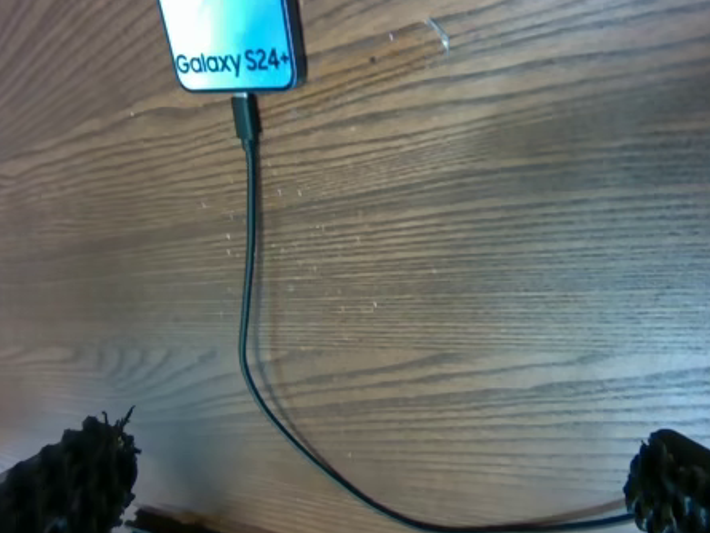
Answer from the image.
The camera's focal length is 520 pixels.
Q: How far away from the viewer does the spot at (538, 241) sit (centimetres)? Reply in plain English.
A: From the lens, the spot at (538, 241) is about 21.5 centimetres away.
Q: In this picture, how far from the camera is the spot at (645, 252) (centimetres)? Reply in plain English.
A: The estimated depth of the spot at (645, 252) from the camera is 19.4 centimetres.
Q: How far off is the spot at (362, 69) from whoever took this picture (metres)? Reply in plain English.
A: In camera coordinates, the spot at (362, 69) has a depth of 0.222 metres.
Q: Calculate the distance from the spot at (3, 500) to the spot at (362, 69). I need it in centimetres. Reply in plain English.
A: In the real scene, the spot at (3, 500) and the spot at (362, 69) are separated by 19.7 centimetres, point to point.
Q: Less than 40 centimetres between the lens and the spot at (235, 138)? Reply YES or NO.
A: YES
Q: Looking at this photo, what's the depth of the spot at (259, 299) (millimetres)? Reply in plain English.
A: The depth of the spot at (259, 299) is 320 millimetres.
